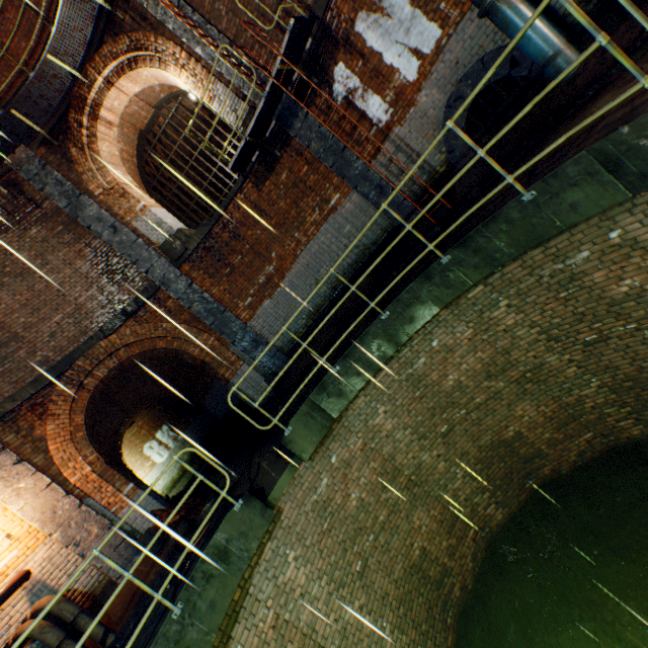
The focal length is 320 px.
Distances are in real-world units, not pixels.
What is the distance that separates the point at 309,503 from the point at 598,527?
6.28m

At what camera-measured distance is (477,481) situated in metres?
6.83

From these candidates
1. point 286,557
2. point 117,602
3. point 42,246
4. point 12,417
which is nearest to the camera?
point 286,557

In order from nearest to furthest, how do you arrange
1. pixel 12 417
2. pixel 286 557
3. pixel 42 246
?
1. pixel 286 557
2. pixel 12 417
3. pixel 42 246

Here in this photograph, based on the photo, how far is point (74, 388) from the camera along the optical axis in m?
7.81

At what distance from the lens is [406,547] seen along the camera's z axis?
6441mm

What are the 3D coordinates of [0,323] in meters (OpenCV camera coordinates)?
(-7.82, -0.01, 7.84)

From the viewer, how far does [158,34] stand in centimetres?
814

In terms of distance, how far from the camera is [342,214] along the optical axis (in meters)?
8.77

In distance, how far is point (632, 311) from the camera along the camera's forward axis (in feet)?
14.9

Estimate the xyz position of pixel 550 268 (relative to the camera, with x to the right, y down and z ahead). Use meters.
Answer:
(3.33, -0.81, 4.77)

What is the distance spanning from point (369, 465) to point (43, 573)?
252 inches

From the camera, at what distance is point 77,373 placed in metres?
7.96

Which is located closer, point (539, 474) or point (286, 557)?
point (286, 557)

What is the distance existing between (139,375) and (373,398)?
413 inches

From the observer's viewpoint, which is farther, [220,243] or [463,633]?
[220,243]

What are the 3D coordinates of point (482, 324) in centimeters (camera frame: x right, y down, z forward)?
(286, 1, 584)

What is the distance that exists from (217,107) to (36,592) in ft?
36.5

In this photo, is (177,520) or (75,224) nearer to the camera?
(177,520)

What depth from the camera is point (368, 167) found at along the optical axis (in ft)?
25.9

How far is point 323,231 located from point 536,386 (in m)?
6.24

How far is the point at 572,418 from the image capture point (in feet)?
20.3

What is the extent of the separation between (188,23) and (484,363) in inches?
399
